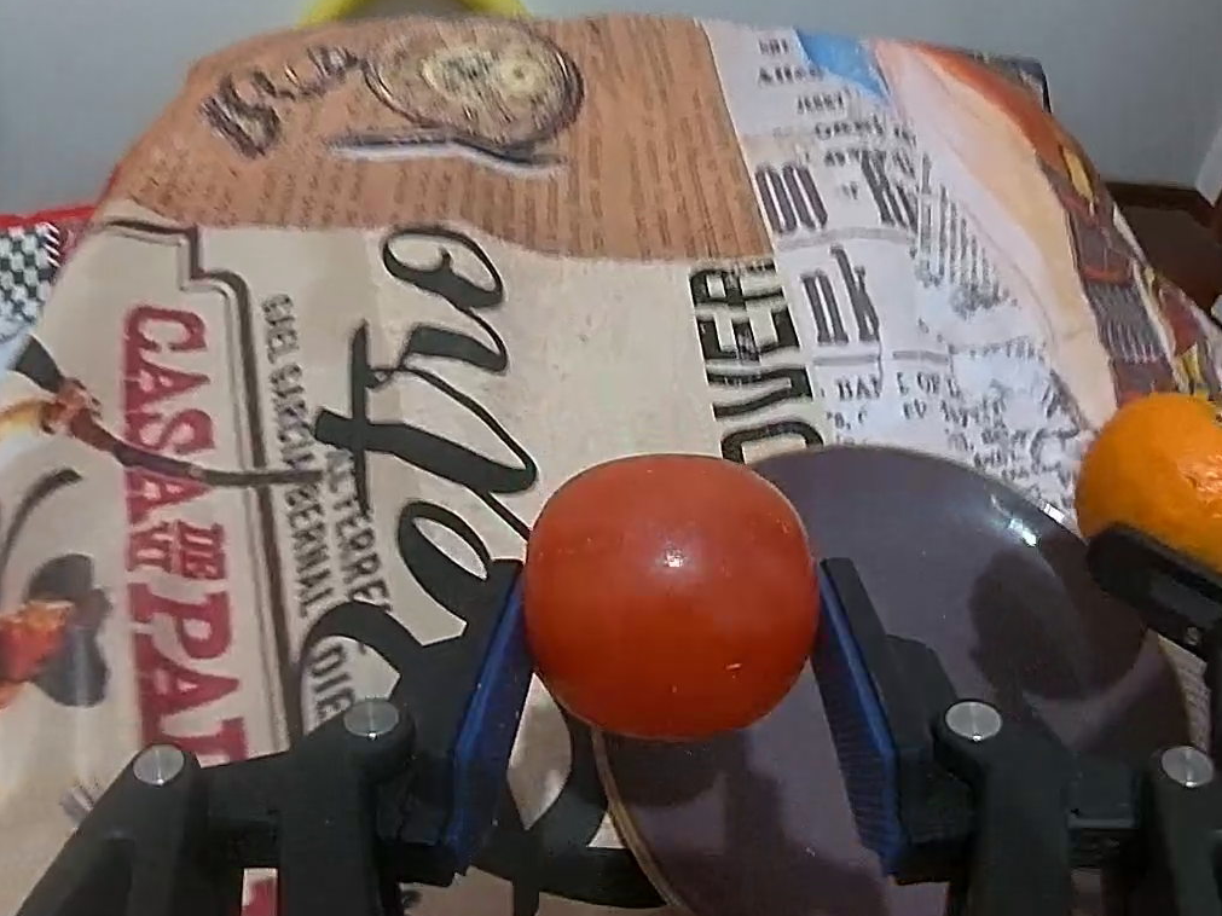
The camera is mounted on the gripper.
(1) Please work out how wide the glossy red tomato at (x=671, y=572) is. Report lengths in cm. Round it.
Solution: 4cm.
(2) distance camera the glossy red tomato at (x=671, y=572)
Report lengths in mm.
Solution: 95mm.
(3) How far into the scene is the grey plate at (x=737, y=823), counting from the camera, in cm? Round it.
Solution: 16cm.
